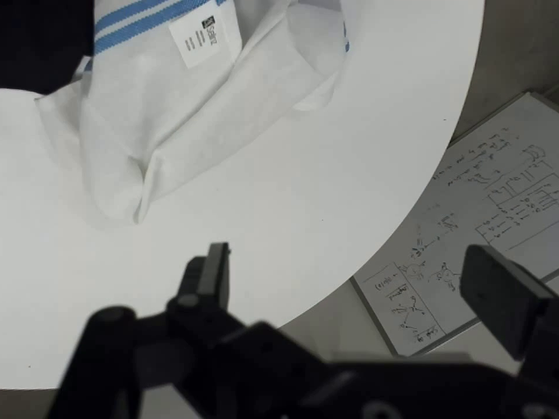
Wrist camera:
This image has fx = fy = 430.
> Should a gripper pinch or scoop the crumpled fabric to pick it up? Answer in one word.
Pinch
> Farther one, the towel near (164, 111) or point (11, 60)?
The towel near (164, 111).
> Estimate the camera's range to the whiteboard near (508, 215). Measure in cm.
Depth: 135.3 centimeters.
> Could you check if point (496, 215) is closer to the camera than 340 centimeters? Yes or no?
Yes
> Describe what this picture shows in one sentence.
A white cloth with blue stripes lies crumpled on a white table, with dark gripper fingers in the foreground and a whiteboard covered in writing off to the right.
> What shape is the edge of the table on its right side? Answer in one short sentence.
The table's right edge is curved.
